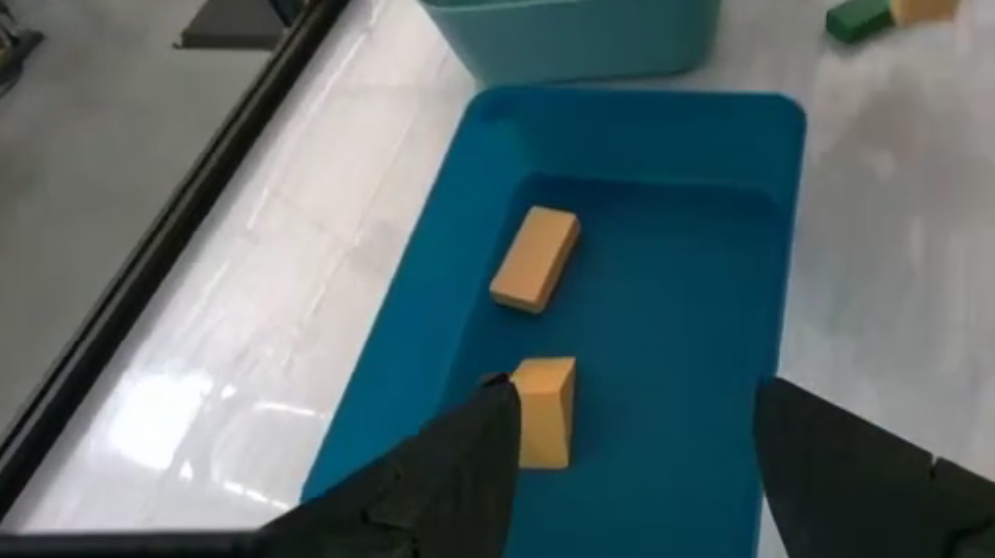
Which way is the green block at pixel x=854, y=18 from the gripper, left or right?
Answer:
right
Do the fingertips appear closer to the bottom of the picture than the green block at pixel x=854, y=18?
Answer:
yes
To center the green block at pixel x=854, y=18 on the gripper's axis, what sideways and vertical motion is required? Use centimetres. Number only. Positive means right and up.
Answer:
16.8, 8.3
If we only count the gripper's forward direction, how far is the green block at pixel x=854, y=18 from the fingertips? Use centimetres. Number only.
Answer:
35.4
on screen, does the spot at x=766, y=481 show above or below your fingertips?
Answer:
below
